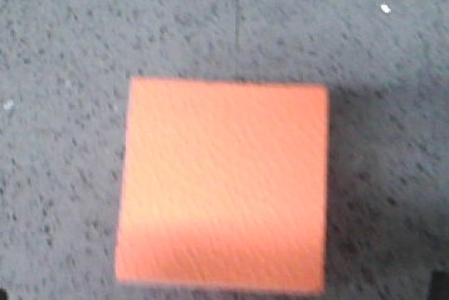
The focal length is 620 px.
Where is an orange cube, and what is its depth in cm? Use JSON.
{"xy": [224, 212], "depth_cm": 18.0}
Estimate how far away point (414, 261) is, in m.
0.232
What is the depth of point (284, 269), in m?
0.175
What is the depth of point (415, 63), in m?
0.250
